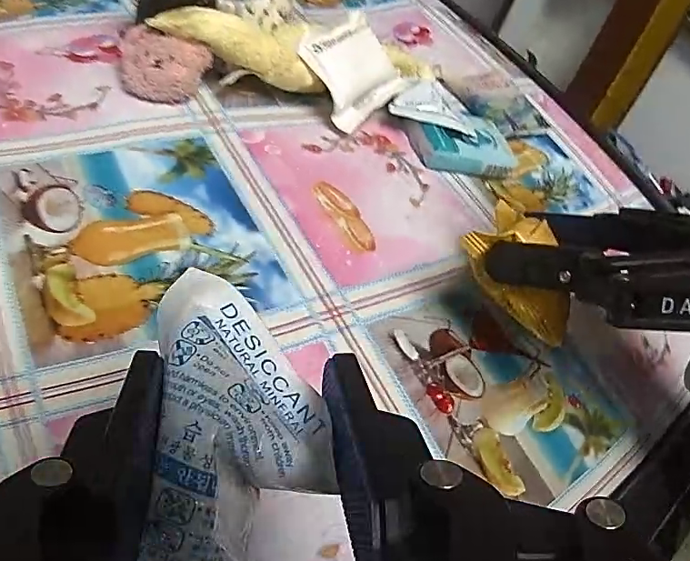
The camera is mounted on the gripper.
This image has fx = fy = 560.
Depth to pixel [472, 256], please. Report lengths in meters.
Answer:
Pixel [472, 256] has a depth from the camera of 0.258 meters.
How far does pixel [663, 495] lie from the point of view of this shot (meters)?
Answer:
The range from the camera to pixel [663, 495] is 0.263 meters.
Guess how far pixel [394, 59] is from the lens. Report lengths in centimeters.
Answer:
Pixel [394, 59] has a depth from the camera of 39.1 centimeters.
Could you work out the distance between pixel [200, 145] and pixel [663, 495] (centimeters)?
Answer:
Pixel [663, 495] lies at a distance from pixel [200, 145] of about 33.5 centimeters.
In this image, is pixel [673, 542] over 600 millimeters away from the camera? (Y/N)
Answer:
N
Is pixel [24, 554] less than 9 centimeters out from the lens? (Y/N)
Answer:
Y
